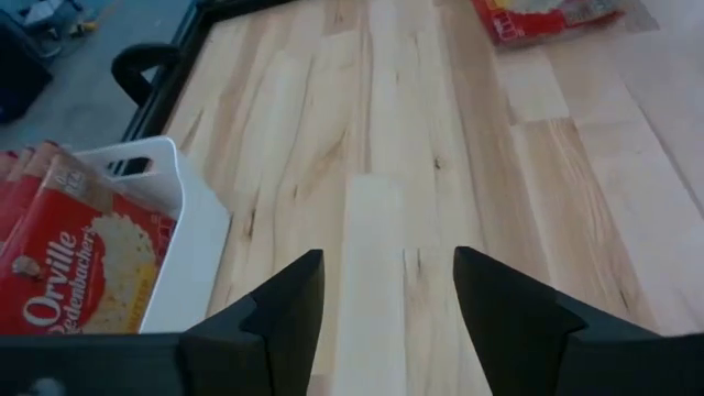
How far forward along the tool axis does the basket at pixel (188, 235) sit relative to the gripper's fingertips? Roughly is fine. 13 cm
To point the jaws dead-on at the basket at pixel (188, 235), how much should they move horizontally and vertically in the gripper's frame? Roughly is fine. 13 cm to the left and 5 cm down
